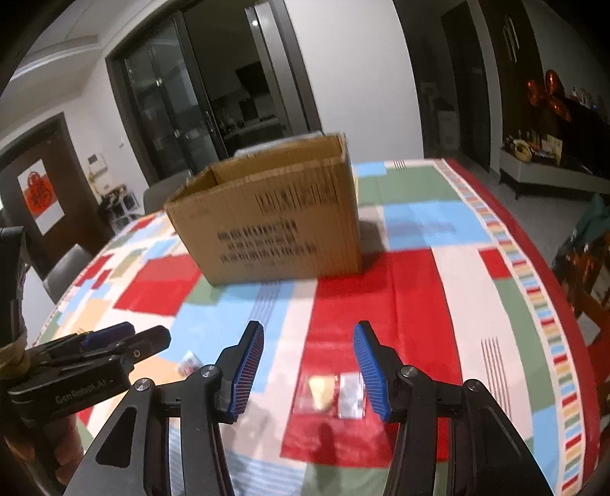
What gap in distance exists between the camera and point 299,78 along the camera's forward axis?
1.023 meters

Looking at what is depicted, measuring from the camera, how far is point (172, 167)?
165.9cm

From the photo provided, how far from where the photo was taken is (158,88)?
3.801ft

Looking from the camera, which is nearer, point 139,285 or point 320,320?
point 320,320

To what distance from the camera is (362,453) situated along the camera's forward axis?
137mm

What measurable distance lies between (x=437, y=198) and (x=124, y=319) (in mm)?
648

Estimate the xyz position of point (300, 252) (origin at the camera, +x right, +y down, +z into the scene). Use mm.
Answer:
(-9, -12, 275)

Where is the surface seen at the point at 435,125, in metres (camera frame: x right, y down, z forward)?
(1.848, -1.997, 2.634)

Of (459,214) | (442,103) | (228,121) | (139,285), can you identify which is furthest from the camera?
(228,121)

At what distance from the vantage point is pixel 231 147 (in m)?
3.176

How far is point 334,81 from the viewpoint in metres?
1.007

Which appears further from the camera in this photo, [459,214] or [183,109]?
[183,109]

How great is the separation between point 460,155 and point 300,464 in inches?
136.85

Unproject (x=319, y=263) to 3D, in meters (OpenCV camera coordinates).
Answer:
(0.014, 0.001, 0.283)

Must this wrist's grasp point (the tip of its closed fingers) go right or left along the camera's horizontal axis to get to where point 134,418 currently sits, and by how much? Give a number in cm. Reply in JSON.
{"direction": "left", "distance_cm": 5.6}

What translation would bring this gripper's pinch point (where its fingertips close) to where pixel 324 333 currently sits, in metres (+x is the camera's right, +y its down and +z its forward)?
(0.016, 0.038, 0.111)

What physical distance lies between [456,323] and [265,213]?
0.233 m

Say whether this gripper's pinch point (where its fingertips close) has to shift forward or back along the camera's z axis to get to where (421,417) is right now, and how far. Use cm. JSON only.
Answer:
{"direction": "back", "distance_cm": 7.8}

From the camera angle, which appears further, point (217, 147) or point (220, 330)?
point (217, 147)

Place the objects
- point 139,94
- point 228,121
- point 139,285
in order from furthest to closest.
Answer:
1. point 228,121
2. point 139,94
3. point 139,285

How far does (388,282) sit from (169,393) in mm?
255

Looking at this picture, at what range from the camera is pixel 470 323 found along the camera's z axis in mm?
195

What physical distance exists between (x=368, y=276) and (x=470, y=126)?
126.32 inches

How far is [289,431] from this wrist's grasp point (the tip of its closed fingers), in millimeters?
117

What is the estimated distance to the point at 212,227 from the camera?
0.868ft

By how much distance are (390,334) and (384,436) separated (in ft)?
0.336

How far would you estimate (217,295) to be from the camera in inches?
13.00
